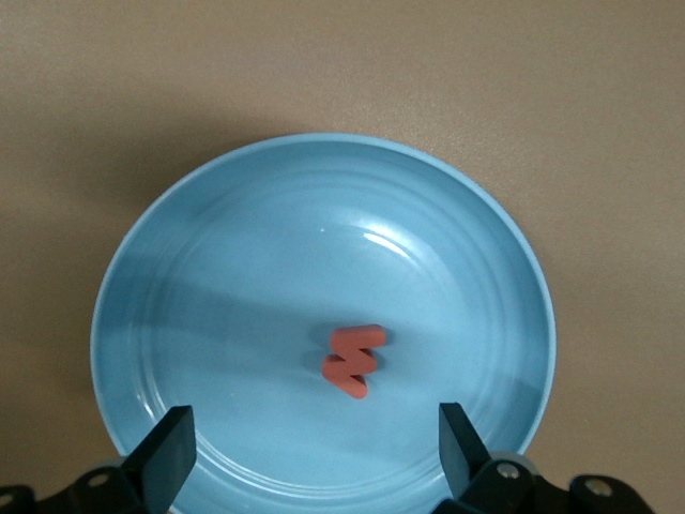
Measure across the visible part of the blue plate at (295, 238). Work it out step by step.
Real span ≈ 18.9 cm
Edges: (93, 323), (553, 323)
Span in the image = 553 − 93 = 460 px
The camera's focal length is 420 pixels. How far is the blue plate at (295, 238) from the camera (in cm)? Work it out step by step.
Distance from the camera = focal length × real span ÷ span in the image = 420 × 18.9 ÷ 460 = 17.3 cm
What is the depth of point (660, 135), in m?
0.185
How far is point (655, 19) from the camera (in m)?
0.174
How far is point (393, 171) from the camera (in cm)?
16.9
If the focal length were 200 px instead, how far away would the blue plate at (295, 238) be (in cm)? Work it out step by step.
Distance from the camera = focal length × real span ÷ span in the image = 200 × 18.9 ÷ 460 = 8.2 cm
